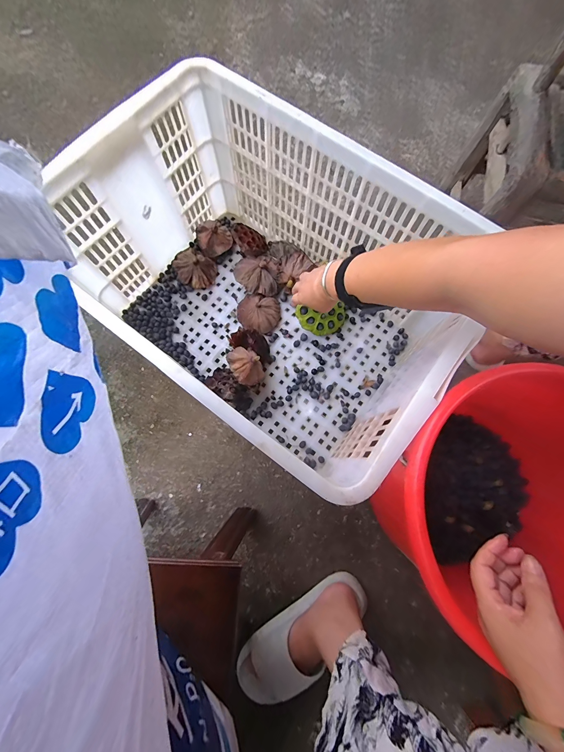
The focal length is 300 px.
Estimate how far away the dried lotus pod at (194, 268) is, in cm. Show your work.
Edges: (176, 255), (213, 283)
True size ≈ 10.5 cm
Size in the image = √((213 − 176)² + (283 − 255)²) = 46 px
Distance = focal length × true size / size in the image = 300 × 10.5 / 46 = 68.5 cm
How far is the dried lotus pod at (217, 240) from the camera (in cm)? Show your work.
Edges: (203, 222), (224, 253)
True size ≈ 8.7 cm
Size in the image = √((224 − 203)² + (253 − 222)²) = 37 px
Distance = focal length × true size / size in the image = 300 × 8.7 / 37 = 70.5 cm
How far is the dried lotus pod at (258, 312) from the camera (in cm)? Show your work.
Edges: (236, 313), (280, 313)
True size ≈ 9.8 cm
Size in the image = 280 − 236 = 44 px
Distance = focal length × true size / size in the image = 300 × 9.8 / 44 = 66.8 cm
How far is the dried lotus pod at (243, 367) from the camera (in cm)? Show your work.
Edges: (237, 347), (254, 386)
True size ≈ 8.1 cm
Size in the image = √((254 − 237)² + (386 − 347)²) = 43 px
Distance = focal length × true size / size in the image = 300 × 8.1 / 43 = 56.5 cm
